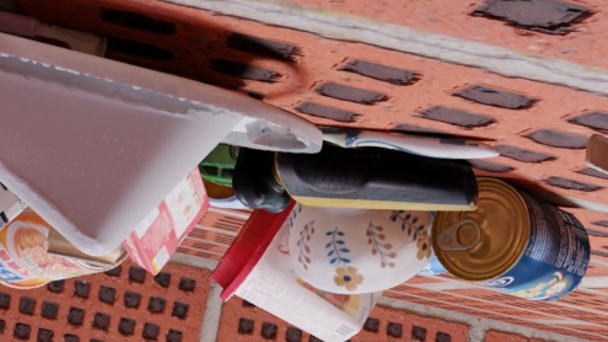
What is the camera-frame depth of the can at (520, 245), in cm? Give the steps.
Opposite edges: (434, 215), (589, 263)
Real size parallel to the image plane: about 12.0 cm
Size in the image = sqrt((589 - 434)^2 + (263 - 215)^2) = 162 px
Focal length: about 1130 px
Depth = focal length * real size / size in the image = 1130 * 12.0 / 162 = 83.7 cm
